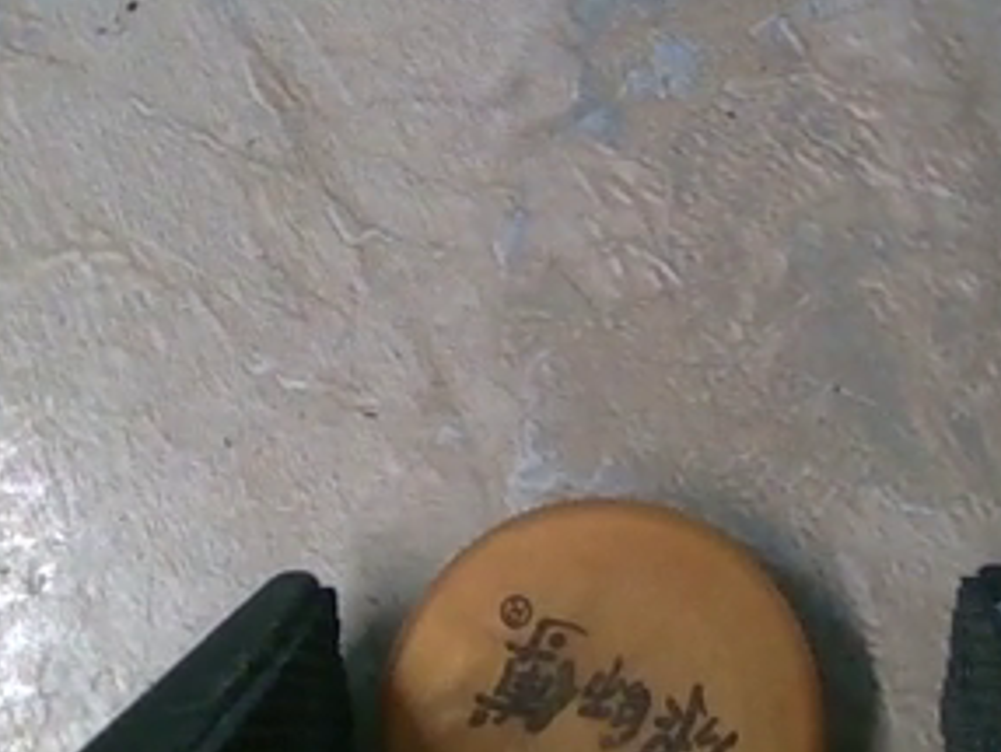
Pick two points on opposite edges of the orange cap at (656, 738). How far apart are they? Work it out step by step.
True size ~ 2.9 cm
Endpoints: (386, 738), (824, 738)
Apparent size = 824 - 386 = 438 px
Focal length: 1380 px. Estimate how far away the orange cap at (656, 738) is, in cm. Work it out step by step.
Depth = focal length * true size / apparent size = 1380 * 2.9 / 438 = 9.1 cm
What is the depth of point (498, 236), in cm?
11.2
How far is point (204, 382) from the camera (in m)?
0.108
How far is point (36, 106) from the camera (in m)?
0.119
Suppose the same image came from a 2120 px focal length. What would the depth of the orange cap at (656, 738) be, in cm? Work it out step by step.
Depth = focal length * true size / apparent size = 2120 * 2.9 / 438 = 14.0 cm
